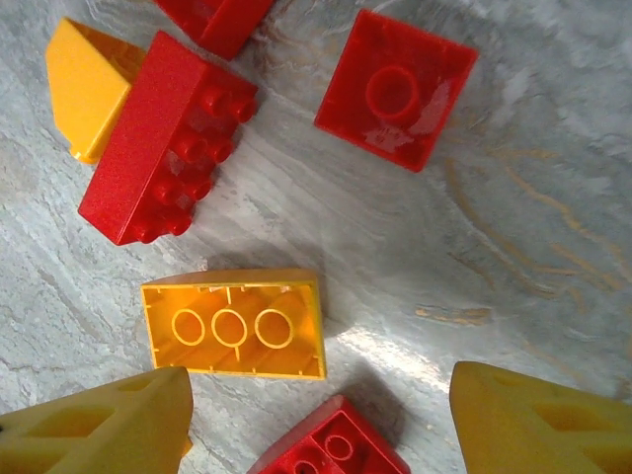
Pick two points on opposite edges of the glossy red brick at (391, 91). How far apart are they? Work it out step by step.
True span ~ 3.1 cm
Endpoints: (366, 148), (420, 30)
Span in the image = sqrt((420 - 366)**2 + (148 - 30)**2) = 130 px
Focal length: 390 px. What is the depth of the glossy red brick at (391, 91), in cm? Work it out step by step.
Depth = focal length * true span / span in the image = 390 * 3.1 / 130 = 9.3 cm
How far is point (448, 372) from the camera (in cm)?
12.9
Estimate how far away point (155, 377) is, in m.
0.083
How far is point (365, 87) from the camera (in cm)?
10.2
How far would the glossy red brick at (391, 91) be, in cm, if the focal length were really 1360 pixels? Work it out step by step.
Depth = focal length * true span / span in the image = 1360 * 3.1 / 130 = 32.4 cm
